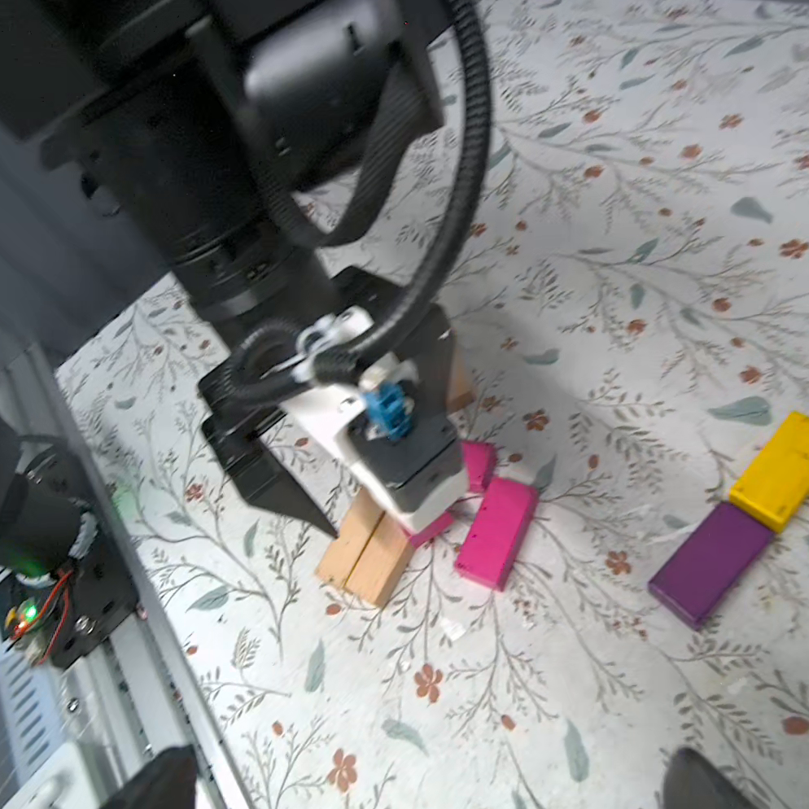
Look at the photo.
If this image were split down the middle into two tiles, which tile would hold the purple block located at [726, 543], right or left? Right
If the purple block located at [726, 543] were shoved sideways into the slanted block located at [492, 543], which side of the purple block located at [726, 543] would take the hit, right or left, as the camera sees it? Left
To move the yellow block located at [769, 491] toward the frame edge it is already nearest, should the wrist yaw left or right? Left
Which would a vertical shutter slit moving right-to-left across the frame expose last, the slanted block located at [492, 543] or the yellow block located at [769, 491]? The slanted block
